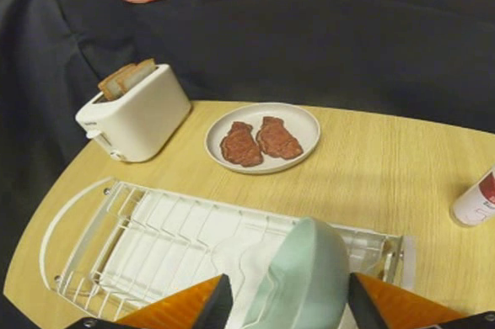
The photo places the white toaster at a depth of 40 cm.
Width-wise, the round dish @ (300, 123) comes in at 20 cm.
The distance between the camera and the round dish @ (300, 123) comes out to 48 cm.
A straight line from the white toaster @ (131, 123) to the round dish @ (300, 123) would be 29 cm long.
